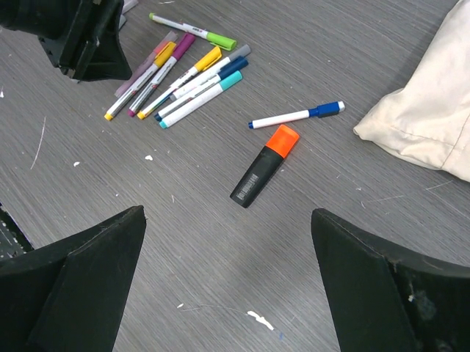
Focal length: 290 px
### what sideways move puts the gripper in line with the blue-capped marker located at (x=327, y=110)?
right: 113 millimetres

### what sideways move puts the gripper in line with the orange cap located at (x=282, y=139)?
right: 61 millimetres

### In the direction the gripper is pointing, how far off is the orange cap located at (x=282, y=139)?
166 millimetres

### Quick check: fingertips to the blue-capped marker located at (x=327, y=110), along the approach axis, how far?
193 millimetres

